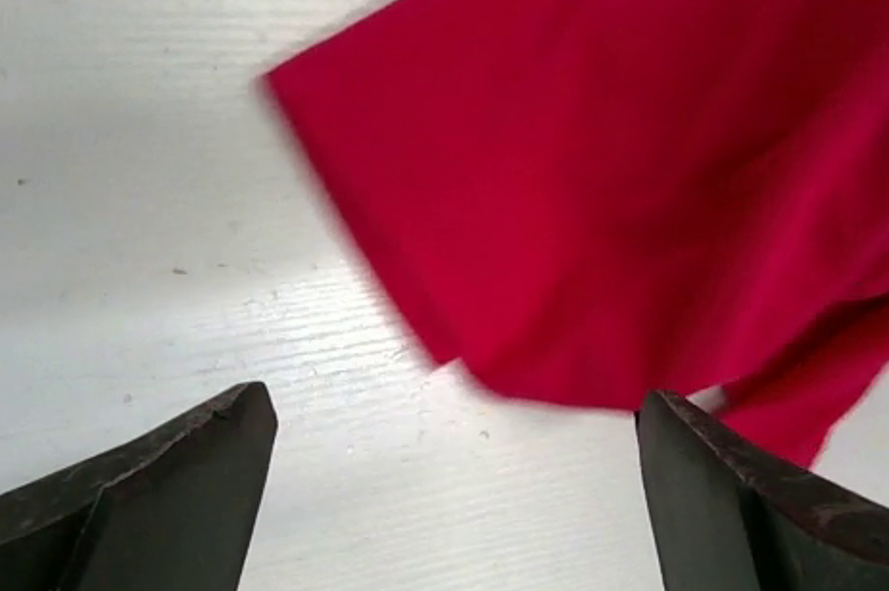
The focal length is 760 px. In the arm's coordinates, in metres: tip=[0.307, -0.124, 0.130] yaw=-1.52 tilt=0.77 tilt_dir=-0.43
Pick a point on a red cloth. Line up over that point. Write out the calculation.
Red cloth: pixel (709, 135)
Going straight down, the gripper lands at: (328, 302)
Gap right in the picture ~ 0.140 m
Gap up in the picture ~ 0.054 m
Picture right, in the arm's axes = (cos(yaw), sin(yaw)) = (cos(-1.52), sin(-1.52)) = (0.051, -0.999)
Picture up, in the arm's axes = (-sin(yaw), cos(yaw)) = (0.999, 0.051)
Move = gap right * picture right + gap up * picture up = 0.140 * (0.051, -0.999) + 0.054 * (0.999, 0.051) = (0.061, -0.137) m
Goal = tip + move = (0.307, -0.124) + (0.061, -0.137) = (0.368, -0.261) m
Distance to move = sqrt(0.061**2 + (-0.137)**2) = 0.150 m
Lined up to begin with (within 0.02 m)? 0.150 >= 0.02, so no
